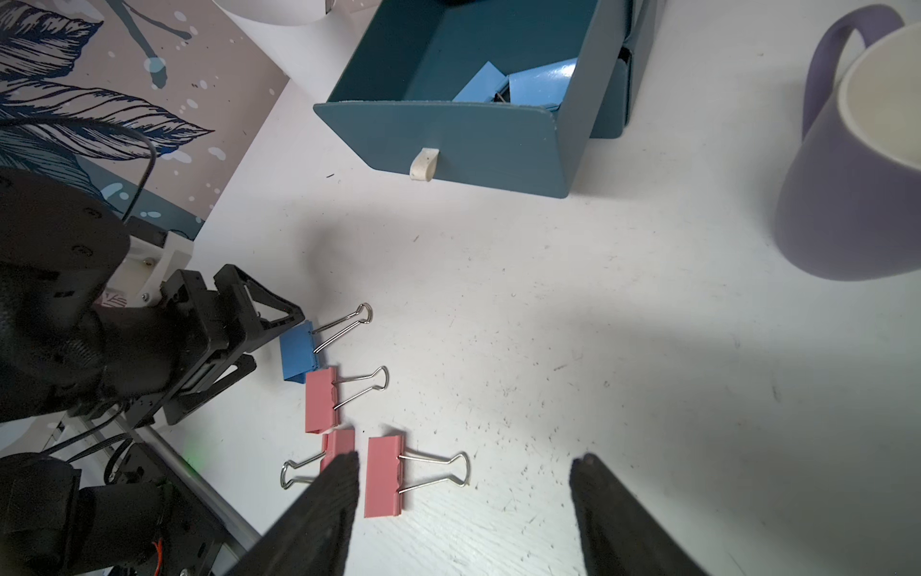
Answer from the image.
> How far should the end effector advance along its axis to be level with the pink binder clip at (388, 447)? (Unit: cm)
11.2 centimetres
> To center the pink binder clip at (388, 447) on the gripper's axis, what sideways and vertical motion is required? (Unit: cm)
5.9 centimetres left, 13.3 centimetres down
